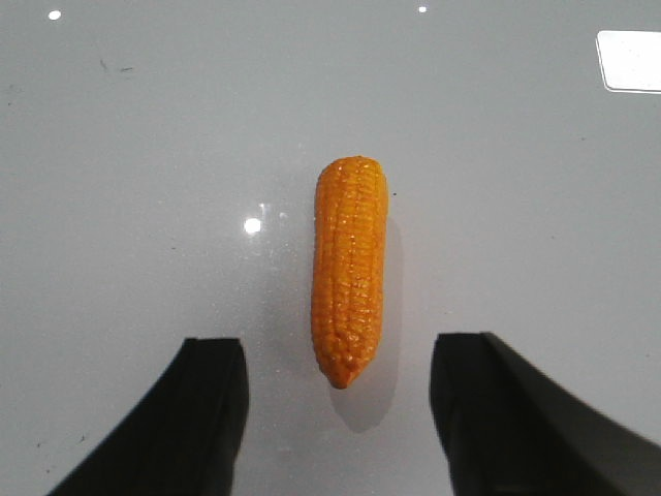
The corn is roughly 3.8cm across.
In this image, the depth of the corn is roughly 29.1cm.
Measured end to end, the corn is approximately 13.1cm.
